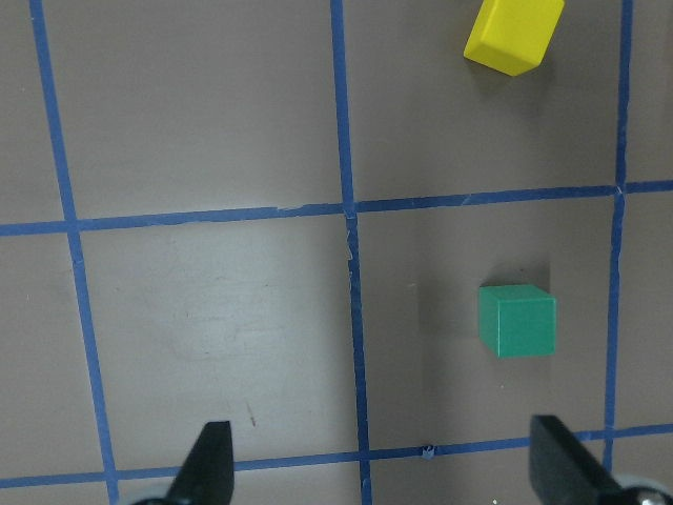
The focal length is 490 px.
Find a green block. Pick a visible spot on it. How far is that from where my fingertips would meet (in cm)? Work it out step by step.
Where the fingertips would meet: pixel (376, 428), depth ≈ 16.0 cm
Green block: pixel (517, 315), depth ≈ 40.0 cm
Ahead = object depth - fingertip depth = 40.0 - 16.0 = 24.0 cm
Right of the fingertips ≈ 13.3 cm
Down from the fingertips ≈ -0.6 cm
Total distance = √(ahead² + right² + down²) = √(24.0² + 13.3² + (-0.6)²) = 27.4 cm
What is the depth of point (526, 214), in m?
0.433
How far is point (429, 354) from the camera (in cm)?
45.2
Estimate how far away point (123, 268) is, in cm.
42.6
